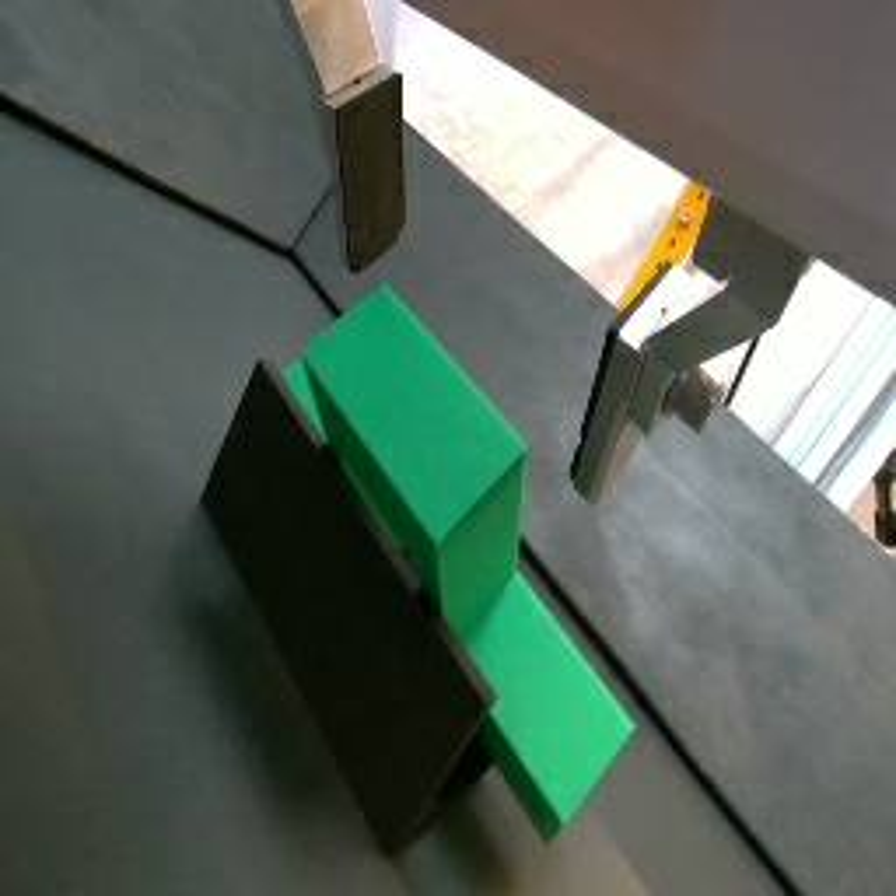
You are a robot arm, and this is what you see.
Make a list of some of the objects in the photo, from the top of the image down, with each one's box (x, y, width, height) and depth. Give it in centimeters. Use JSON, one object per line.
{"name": "green block", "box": [301, 287, 224, 347], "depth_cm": 13.7}
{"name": "black plastic holder", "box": [203, 360, 291, 494], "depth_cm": 15.5}
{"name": "green block", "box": [466, 574, 168, 266], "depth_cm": 16.1}

